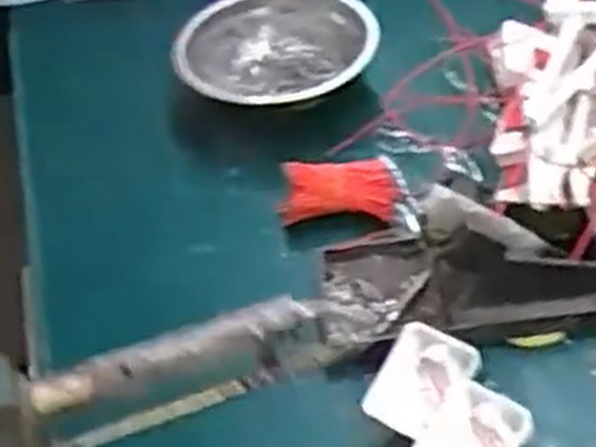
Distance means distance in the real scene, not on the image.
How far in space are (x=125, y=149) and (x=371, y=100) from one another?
0.16 meters

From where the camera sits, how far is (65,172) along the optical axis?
66.2cm

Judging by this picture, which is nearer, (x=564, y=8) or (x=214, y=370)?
(x=214, y=370)

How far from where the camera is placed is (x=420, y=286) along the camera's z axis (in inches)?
21.67

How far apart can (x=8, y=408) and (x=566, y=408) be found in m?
0.32

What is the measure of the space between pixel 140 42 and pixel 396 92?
213 millimetres

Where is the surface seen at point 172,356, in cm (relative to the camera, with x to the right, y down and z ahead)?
(-3.6, 3.9, 31.9)

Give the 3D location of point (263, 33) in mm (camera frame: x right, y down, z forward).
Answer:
(-24, -130, 713)

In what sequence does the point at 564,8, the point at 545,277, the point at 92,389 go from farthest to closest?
the point at 564,8 > the point at 545,277 > the point at 92,389

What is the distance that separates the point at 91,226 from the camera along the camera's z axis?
24.87 inches

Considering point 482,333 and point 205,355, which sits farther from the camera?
point 482,333

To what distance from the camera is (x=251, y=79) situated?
2.333ft

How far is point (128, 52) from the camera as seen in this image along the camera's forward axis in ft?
2.50

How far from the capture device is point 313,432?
0.49 meters

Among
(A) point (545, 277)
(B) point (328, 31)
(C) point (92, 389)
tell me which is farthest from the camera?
(B) point (328, 31)

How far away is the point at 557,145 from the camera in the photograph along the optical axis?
0.57 m

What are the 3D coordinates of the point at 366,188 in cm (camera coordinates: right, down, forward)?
(3.8, -1.9, 58.6)

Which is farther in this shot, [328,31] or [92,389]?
[328,31]

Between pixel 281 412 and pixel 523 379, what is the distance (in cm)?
12.8

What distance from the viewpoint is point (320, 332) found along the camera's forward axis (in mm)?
532

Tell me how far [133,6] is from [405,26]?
0.677 ft

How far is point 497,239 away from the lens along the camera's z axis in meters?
0.51

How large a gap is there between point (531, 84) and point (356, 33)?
0.14 m
